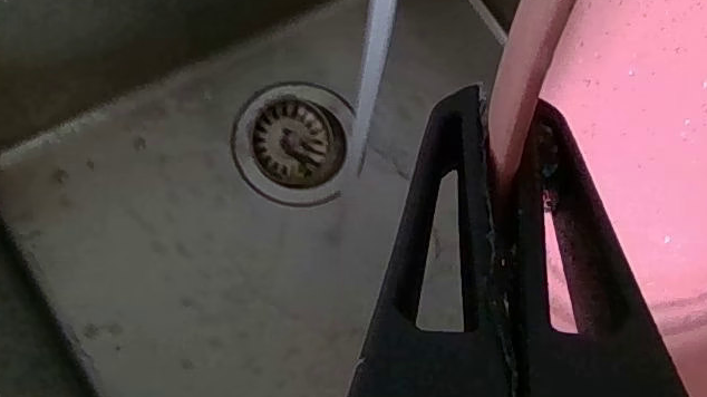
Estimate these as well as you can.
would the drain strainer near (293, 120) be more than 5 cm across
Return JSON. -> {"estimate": true}
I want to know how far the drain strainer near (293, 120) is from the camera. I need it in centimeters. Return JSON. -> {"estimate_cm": 62.2}
